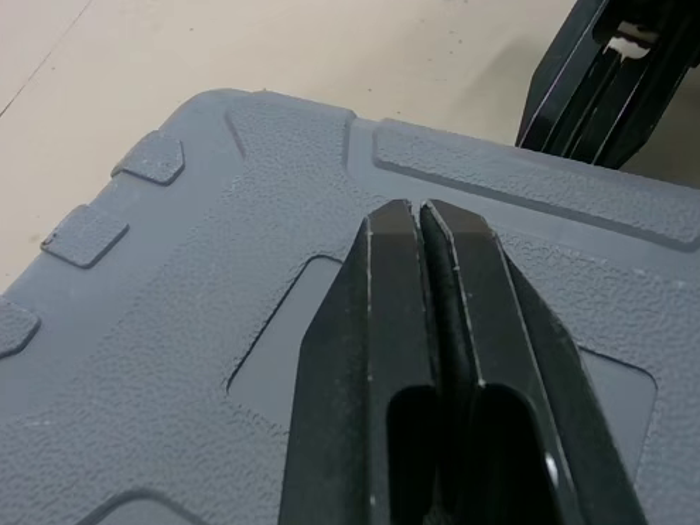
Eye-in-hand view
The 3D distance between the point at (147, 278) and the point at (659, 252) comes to 98 mm.
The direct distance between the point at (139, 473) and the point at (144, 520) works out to 21 mm.
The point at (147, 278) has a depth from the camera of 111 mm.
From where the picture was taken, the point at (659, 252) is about 96 mm away.
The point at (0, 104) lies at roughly 288 mm from the camera.
